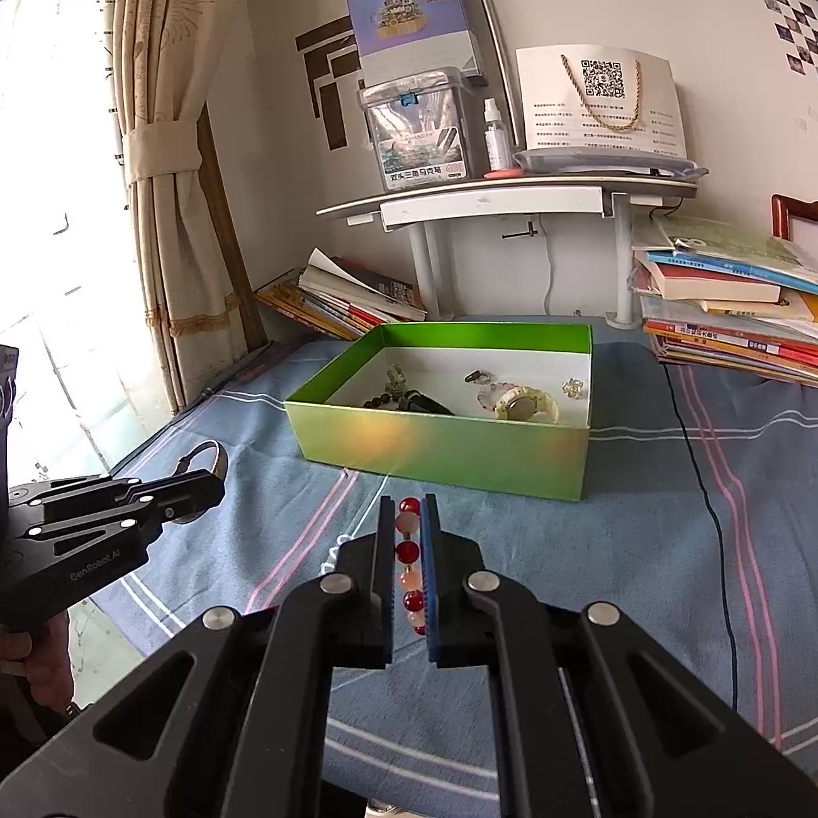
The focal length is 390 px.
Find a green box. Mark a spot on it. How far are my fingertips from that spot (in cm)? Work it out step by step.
Where the fingertips would meet: at (413, 516), depth ≈ 12.9 cm
Green box: at (476, 452), depth ≈ 29.7 cm
Ahead = object depth − fingertip depth = 29.7 − 12.9 = 16.8 cm
Right of the fingertips ≈ 5.1 cm
Down from the fingertips ≈ -0.3 cm
Distance = √(ahead² + right² + down²) = √(16.8² + 5.1² + (-0.3)²) = 17.6 cm
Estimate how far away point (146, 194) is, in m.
0.406
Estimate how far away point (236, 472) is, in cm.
39.2
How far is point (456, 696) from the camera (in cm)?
17.6
